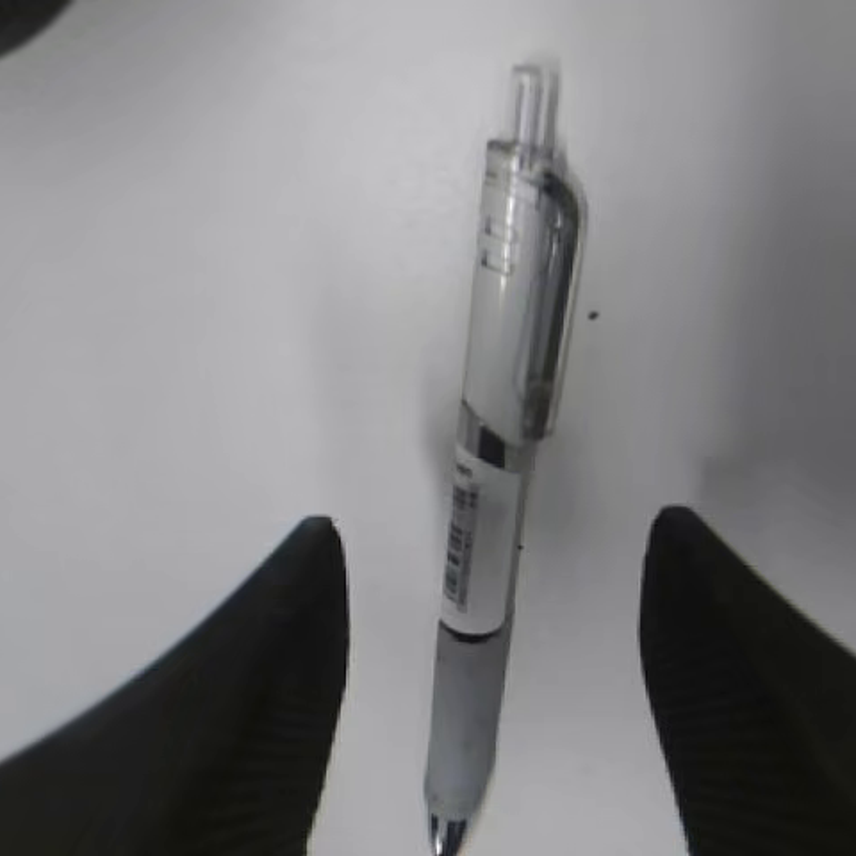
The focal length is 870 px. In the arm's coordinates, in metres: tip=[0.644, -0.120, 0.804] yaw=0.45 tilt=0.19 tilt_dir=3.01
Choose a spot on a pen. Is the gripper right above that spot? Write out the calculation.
Pen: at (530, 230)
Where the gripper would land: (519, 498)
Error right in the picture ≈ 0.000 m
Error up in the picture ≈ 0.044 m
Picture right, in the arm's axes = (cos(yaw), sin(yaw)) = (cos(0.45), sin(0.45)) = (0.900, 0.435)
Picture up, in the arm's axes = (-sin(yaw), cos(yaw)) = (-0.435, 0.900)
Move = error right × picture right + error up × picture up = 0.000 × (0.900, 0.435) + 0.044 × (-0.435, 0.900) = (-0.019, 0.040) m
Target = tip + move = (0.644, -0.120) + (-0.019, 0.040) = (0.625, -0.080) m
Length of the move = √((-0.019)² + 0.040²) = 0.044 m
Lined up (within 0.02 m)? 0.044 ≥ 0.02, so no
